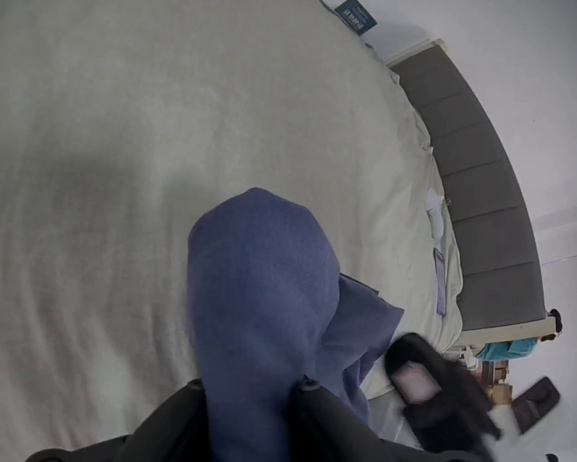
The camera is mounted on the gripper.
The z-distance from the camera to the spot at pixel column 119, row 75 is 13.0 cm.
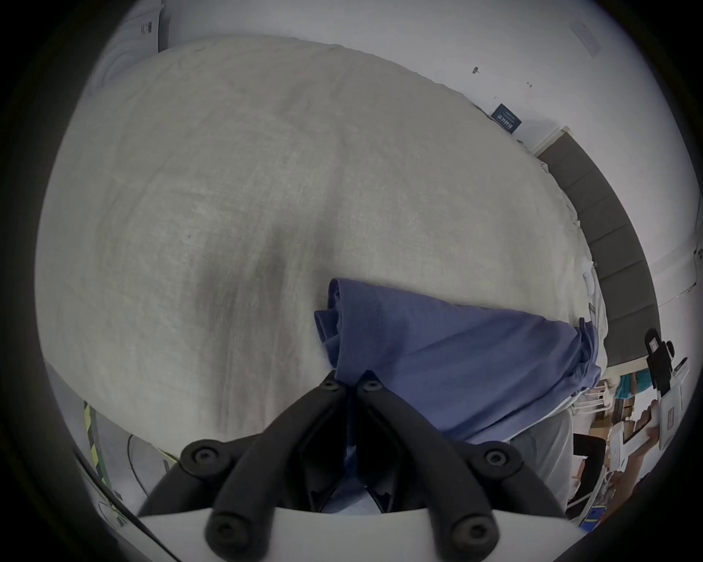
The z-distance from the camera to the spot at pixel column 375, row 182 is 17.7 cm.
